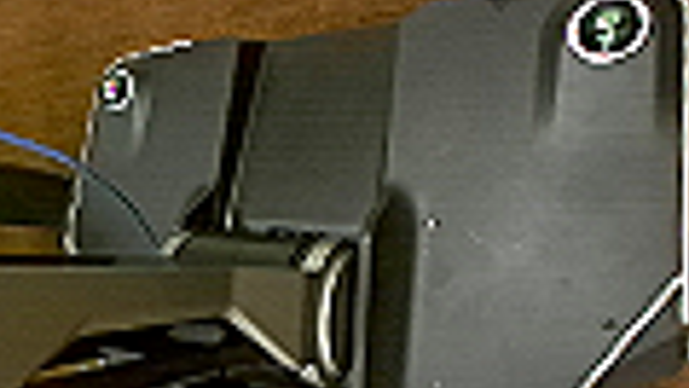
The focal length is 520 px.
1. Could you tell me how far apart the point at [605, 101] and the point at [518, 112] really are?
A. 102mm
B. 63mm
B.
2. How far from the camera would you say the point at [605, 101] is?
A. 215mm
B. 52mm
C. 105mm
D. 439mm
D.
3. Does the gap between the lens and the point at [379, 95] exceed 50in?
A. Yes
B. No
B.
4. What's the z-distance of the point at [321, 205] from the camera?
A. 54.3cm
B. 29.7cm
A.
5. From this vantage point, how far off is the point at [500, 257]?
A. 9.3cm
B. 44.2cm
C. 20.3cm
B.
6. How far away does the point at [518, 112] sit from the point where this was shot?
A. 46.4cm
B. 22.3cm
A.
